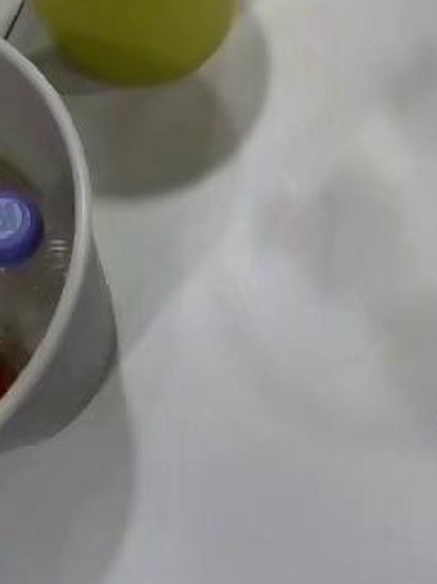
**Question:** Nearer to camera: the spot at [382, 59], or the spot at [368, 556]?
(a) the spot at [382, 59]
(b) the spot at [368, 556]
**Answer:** b

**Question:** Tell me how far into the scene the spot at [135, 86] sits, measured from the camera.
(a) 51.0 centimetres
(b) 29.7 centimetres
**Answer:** a

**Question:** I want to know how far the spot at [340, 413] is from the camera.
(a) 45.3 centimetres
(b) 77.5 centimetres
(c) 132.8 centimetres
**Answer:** a

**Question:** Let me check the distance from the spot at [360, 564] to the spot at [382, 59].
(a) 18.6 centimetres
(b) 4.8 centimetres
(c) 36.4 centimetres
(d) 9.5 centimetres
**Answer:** c

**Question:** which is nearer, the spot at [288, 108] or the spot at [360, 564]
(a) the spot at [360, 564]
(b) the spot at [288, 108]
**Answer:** a

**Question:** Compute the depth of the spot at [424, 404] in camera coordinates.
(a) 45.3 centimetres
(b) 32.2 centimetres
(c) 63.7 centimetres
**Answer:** a

